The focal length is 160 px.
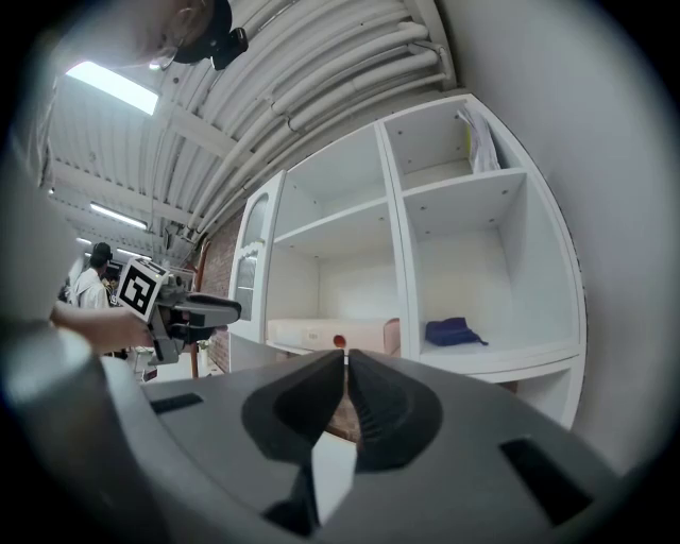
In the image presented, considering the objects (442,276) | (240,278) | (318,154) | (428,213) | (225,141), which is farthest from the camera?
(225,141)

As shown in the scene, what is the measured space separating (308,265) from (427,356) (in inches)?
20.45

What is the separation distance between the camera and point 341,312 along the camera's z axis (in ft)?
1.895

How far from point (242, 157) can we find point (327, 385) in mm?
2001

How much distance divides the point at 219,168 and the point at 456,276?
188.4 centimetres

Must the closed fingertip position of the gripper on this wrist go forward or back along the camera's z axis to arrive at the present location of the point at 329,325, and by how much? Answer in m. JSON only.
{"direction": "forward", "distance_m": 0.196}

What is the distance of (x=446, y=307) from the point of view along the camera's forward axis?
397 mm

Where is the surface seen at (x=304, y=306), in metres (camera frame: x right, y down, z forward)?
(-0.146, 0.136, 0.581)

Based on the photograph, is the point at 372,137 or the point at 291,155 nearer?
the point at 372,137

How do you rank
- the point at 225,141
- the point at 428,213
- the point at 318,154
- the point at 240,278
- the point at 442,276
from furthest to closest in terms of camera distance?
the point at 225,141 > the point at 240,278 > the point at 318,154 > the point at 442,276 > the point at 428,213

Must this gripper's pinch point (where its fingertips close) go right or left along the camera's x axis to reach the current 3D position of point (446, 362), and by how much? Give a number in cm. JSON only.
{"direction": "right", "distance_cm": 16.0}

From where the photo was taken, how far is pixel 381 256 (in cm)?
54.0

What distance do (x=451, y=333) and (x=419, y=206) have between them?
26.2 cm

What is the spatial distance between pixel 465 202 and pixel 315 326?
41.8 centimetres

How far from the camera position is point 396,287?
19.29 inches

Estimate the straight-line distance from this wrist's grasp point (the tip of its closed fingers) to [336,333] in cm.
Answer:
19.5

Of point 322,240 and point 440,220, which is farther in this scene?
point 322,240

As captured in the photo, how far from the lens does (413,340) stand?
229 millimetres

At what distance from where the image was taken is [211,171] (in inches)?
59.39

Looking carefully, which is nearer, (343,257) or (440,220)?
(440,220)

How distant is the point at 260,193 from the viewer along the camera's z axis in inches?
24.86

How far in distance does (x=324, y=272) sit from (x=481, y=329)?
571mm

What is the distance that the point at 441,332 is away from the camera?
10.82 inches

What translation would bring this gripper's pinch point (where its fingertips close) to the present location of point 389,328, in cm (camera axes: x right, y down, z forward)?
(8.8, 5.0, 16.0)

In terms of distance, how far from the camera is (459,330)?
0.246 metres

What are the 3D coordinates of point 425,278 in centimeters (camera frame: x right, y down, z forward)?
(24.2, 2.6, 44.2)

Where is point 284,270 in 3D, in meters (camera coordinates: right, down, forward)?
(-0.202, 0.001, 0.527)
